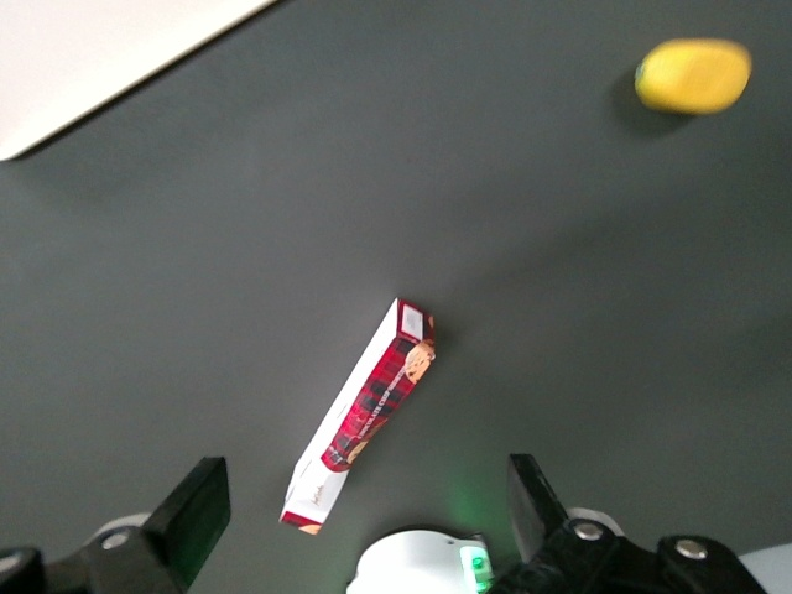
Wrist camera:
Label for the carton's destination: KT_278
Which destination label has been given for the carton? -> The destination label given for the carton is KT_278.
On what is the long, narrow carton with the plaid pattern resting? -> On a dark grey surface
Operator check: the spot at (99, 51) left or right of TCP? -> left
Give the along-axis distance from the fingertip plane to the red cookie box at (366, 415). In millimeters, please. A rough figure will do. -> roughly 246 millimetres
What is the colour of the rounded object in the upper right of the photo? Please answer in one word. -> Yellow
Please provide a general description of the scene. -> The photo looks down on a plain dark grey surface that holds a few separate items, including a narrow printed carton and a rounded, fruit-like object. Part of a pale, flat item enters at one corner. The black jaws of a gripper are visible along the bottom edge, with a white device showing a green light between them.
